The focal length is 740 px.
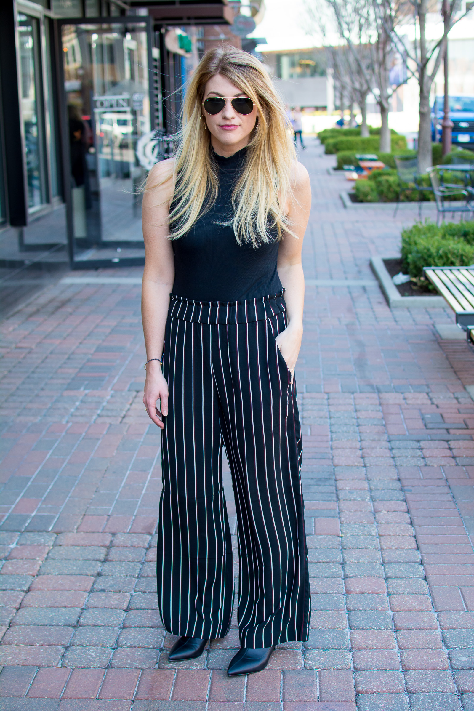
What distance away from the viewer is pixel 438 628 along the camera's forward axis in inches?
105

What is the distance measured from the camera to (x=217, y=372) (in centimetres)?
229

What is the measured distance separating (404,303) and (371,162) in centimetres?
1192

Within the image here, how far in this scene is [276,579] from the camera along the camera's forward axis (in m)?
2.45

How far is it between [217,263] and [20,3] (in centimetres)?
742

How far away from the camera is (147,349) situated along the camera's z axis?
95.5 inches

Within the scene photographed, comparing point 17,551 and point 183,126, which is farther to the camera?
point 17,551

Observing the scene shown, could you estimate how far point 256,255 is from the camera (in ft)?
7.34

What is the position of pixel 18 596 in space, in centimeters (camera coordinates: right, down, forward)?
(-85, 94, 290)

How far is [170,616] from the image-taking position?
254cm

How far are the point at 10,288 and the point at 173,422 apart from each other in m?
5.28

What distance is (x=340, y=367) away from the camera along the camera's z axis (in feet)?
17.8

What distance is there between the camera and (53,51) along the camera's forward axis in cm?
938

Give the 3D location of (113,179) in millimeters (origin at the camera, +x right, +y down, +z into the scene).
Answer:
(-1611, -2301, 9711)

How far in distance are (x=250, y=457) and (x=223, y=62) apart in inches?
46.8

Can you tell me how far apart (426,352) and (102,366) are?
246 cm

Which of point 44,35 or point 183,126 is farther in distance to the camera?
point 44,35

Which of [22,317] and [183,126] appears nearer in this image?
[183,126]

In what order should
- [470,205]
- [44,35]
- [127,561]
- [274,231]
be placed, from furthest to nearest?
[470,205] > [44,35] > [127,561] > [274,231]

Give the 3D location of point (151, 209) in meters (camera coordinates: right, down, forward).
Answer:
(-0.26, -0.44, 2.23)

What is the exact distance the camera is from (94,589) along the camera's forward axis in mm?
2939

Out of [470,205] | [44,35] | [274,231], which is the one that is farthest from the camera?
[470,205]

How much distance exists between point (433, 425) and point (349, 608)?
1864 millimetres
